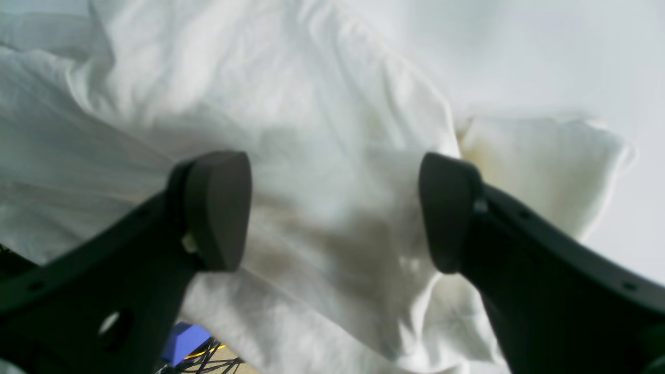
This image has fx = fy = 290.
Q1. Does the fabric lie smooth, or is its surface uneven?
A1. Uneven, with wrinkles and folds

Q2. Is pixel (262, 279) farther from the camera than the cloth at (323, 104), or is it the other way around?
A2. the cloth at (323, 104)

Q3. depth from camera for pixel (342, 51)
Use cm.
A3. approx. 16.1 cm

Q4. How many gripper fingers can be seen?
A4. Two

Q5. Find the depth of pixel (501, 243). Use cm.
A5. approx. 6.5 cm

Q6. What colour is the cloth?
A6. White

